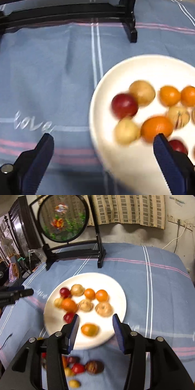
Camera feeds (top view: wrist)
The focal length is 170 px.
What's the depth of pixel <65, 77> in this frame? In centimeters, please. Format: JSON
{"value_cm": 30.1}

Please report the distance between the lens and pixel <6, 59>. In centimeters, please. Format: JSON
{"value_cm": 32.5}

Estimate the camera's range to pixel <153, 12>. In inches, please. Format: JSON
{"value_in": 17.2}

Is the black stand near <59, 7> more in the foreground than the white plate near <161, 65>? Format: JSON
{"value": false}

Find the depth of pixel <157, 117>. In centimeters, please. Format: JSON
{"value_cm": 22.2}

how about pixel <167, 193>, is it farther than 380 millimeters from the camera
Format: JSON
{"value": false}

